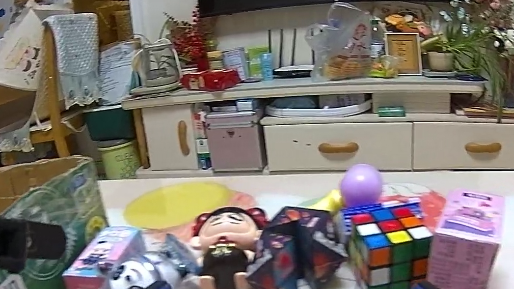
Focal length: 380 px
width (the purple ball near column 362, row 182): 3.4 centimeters
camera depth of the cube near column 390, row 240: 23.7 centimeters
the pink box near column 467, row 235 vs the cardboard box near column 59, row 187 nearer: The pink box
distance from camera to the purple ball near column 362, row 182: 29.5 centimeters
